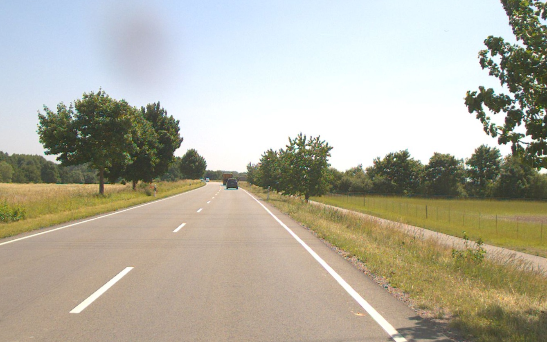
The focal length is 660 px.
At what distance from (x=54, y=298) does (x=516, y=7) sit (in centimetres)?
676

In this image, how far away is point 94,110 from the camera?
42506mm

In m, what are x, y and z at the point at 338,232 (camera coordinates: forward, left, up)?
(20.13, -1.99, -1.79)

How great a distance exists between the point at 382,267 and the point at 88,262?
5302mm

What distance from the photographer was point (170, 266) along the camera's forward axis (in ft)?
38.2

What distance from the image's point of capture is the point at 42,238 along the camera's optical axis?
16.6 meters

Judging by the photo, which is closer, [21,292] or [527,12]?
[527,12]

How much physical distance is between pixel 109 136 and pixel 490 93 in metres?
36.8

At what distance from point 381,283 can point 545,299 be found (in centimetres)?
229

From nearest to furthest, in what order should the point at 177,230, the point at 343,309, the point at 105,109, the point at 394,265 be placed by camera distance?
the point at 343,309 → the point at 394,265 → the point at 177,230 → the point at 105,109

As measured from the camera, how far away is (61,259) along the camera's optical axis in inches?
488

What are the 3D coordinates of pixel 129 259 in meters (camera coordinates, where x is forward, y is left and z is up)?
(12.62, 2.76, -1.62)

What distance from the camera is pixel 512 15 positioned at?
8519 millimetres

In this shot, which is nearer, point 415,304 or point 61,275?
point 415,304

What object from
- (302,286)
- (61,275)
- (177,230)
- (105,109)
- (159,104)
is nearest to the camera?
(302,286)

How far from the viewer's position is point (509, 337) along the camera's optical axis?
6681mm

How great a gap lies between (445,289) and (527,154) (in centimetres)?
218

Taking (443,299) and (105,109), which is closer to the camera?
(443,299)

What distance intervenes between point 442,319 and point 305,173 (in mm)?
44022

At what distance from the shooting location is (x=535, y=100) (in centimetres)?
938

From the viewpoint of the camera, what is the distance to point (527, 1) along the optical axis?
815cm

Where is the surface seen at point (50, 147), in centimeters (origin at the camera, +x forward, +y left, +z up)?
(4308, 1466, 149)

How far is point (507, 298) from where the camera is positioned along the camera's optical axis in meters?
9.07
